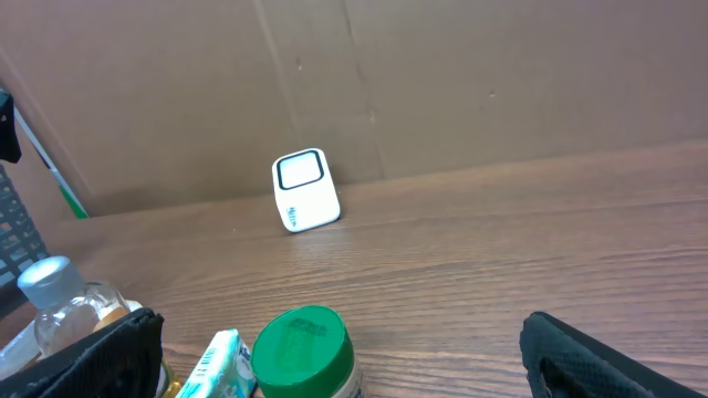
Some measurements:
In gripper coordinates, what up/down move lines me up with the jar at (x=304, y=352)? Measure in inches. 4.5 inches down
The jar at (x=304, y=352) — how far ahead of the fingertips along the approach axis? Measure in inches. Around 3.7 inches
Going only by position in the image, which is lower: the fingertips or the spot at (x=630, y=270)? The fingertips
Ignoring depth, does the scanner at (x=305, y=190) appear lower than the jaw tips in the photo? No
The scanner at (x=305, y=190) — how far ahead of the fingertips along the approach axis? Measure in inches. Around 16.6 inches
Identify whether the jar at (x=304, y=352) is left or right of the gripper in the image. Left
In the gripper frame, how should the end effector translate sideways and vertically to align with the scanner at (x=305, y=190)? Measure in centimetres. 7.0 centimetres to the left, 14.2 centimetres down
